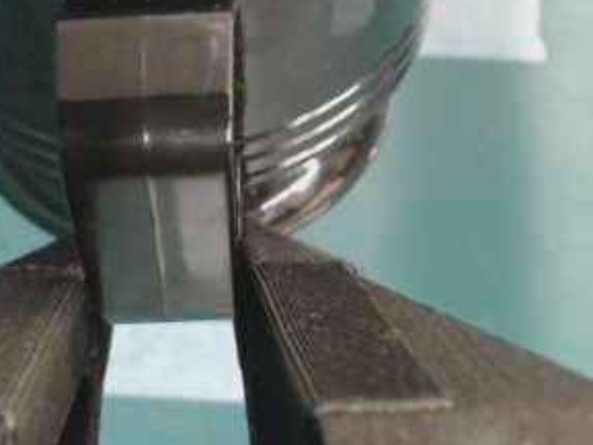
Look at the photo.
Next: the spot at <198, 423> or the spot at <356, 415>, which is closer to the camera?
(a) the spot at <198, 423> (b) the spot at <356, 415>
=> b
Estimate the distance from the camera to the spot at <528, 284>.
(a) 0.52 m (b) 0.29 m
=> b
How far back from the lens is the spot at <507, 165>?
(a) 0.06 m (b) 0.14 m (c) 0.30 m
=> c
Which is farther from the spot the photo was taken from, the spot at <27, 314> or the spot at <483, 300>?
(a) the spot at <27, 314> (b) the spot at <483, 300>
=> b
